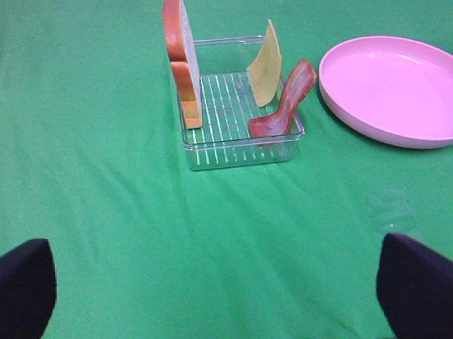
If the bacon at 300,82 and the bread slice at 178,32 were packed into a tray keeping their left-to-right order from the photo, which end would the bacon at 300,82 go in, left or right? right
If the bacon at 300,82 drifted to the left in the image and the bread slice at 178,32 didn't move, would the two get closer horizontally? yes
